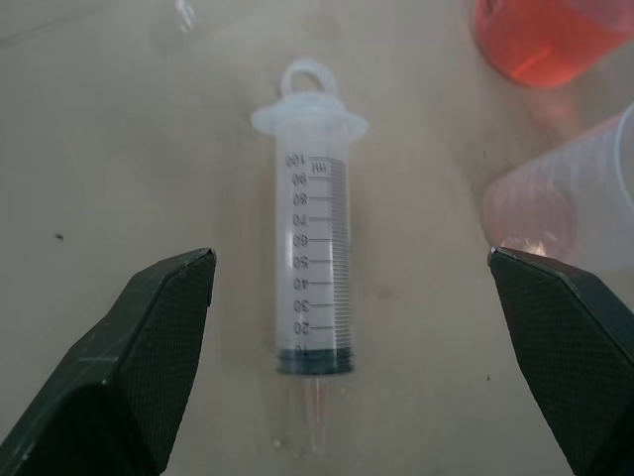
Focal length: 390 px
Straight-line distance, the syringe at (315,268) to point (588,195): 4.8 inches.
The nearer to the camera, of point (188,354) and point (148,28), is point (188,354).
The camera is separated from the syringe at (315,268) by 6.8 inches.
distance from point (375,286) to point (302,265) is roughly 1.6 inches
